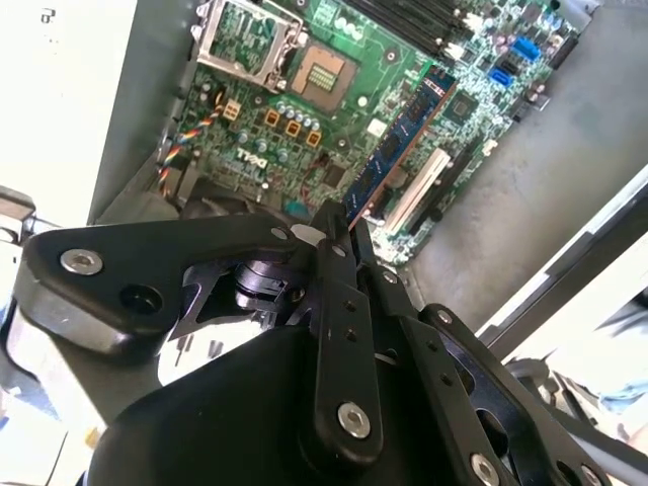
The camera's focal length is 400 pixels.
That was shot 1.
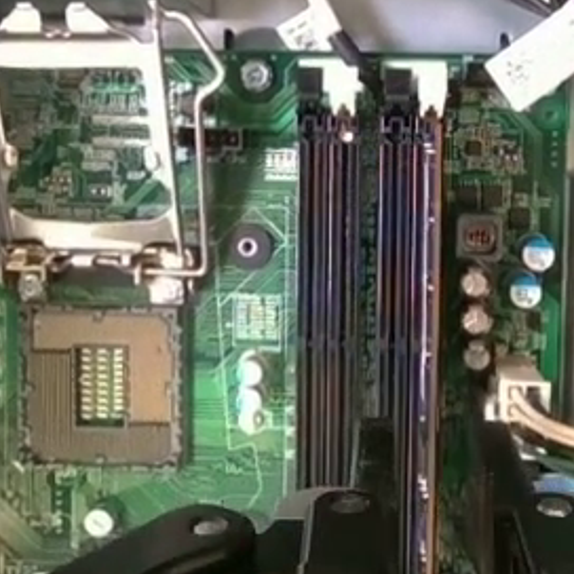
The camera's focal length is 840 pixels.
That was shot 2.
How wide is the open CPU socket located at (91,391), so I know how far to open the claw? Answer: ~1.5in
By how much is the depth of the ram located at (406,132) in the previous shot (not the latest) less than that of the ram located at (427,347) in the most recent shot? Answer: 2.2in
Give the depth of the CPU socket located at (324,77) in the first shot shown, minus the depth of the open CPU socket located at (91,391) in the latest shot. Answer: 3.5in
